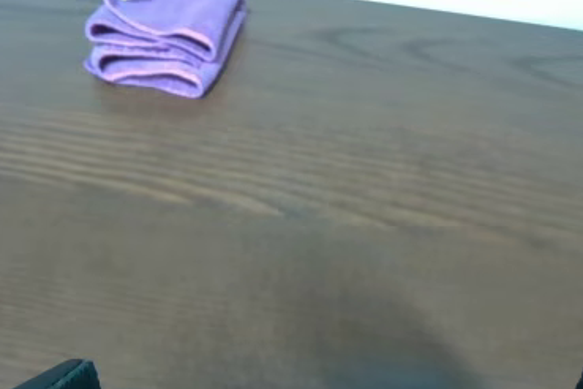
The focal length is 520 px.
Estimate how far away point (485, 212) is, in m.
0.360
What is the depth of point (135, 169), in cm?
35.6
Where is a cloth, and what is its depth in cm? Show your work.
Location: (166, 33)
Endpoints: (87, 19), (232, 45)
Size in pixels = √((232 − 87)² + (45 − 19)²) = 147 px
Physical size ≈ 11.9 cm
Distance from the camera = focal length × physical size / size in pixels = 520 × 11.9 / 147 = 42.1 cm
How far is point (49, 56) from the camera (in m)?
0.443
